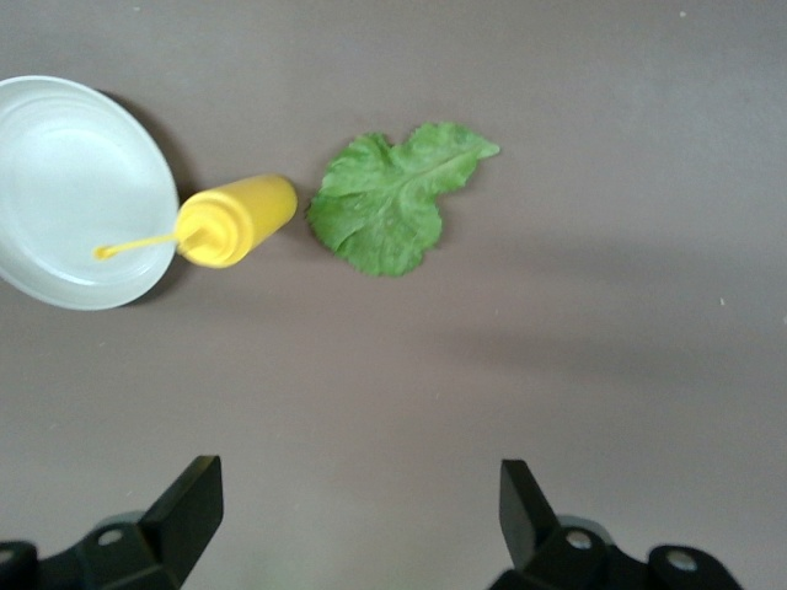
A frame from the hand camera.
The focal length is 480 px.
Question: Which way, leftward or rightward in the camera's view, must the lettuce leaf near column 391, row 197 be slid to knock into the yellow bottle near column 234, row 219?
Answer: leftward

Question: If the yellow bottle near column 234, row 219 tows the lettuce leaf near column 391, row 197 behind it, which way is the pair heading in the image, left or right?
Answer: left

